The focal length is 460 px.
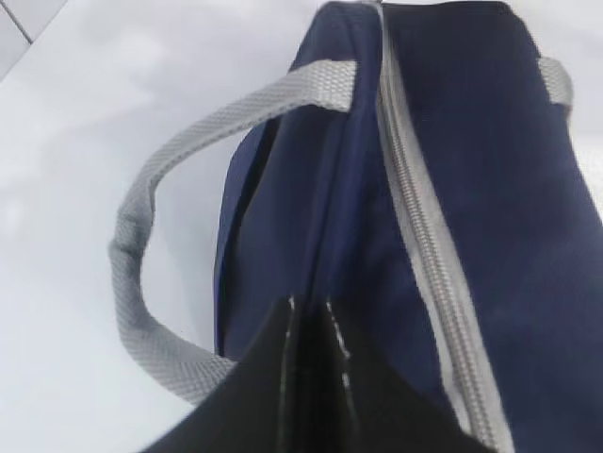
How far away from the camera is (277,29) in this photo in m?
0.410

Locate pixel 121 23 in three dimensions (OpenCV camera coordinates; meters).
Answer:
(-0.157, -0.164, 0.408)

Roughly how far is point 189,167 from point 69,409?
0.187 metres

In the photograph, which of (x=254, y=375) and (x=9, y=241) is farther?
(x=9, y=241)

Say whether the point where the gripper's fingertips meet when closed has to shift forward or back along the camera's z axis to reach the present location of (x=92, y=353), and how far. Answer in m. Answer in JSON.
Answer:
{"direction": "forward", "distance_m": 0.203}

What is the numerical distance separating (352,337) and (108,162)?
0.322m

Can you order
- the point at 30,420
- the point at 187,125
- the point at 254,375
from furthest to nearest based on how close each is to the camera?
the point at 187,125 → the point at 30,420 → the point at 254,375

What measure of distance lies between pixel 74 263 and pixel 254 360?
0.977 ft

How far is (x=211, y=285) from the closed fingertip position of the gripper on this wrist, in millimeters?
225

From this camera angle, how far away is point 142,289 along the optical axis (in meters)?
0.333

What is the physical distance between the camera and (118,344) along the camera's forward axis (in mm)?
324

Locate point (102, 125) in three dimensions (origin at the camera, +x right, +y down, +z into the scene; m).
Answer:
(-0.161, -0.068, 0.376)

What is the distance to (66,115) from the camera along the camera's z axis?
378mm

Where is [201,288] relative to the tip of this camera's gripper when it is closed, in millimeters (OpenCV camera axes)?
(-75, 20, 216)

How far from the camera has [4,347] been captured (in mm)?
323

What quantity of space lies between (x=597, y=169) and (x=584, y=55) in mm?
115

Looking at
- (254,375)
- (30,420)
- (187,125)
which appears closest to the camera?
(254,375)

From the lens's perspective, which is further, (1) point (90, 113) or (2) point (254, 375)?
(1) point (90, 113)

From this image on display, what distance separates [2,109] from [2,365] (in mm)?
200

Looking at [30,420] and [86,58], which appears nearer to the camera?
[30,420]

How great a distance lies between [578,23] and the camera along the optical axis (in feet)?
1.442

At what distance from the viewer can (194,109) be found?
0.383 metres

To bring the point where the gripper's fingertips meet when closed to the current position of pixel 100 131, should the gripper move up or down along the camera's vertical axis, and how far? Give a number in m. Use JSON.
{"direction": "up", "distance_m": 0.099}

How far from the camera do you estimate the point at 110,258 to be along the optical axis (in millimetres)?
335

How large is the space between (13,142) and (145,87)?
11.0 centimetres

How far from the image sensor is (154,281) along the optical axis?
337 millimetres

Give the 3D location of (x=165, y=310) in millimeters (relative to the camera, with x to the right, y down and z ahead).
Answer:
(-97, 71, 331)
